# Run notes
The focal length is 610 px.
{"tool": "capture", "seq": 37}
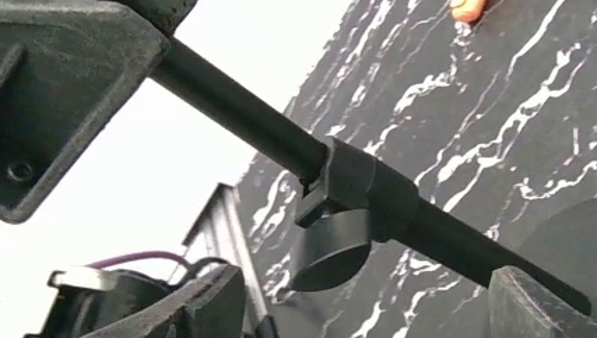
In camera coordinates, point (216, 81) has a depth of 156 mm.
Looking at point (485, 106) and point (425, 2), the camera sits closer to point (485, 106).
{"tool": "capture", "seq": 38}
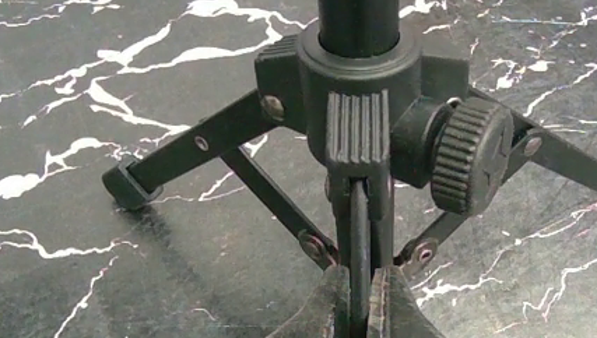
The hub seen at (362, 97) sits 125 mm from the camera.
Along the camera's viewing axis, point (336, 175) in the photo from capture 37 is 164 mm out.
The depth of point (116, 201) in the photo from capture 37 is 751 mm.
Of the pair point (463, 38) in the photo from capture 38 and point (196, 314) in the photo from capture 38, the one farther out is point (463, 38) in the photo from capture 38.
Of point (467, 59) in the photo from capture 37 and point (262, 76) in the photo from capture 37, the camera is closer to point (467, 59) in the photo from capture 37.
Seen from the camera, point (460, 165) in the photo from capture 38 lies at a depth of 133 mm.
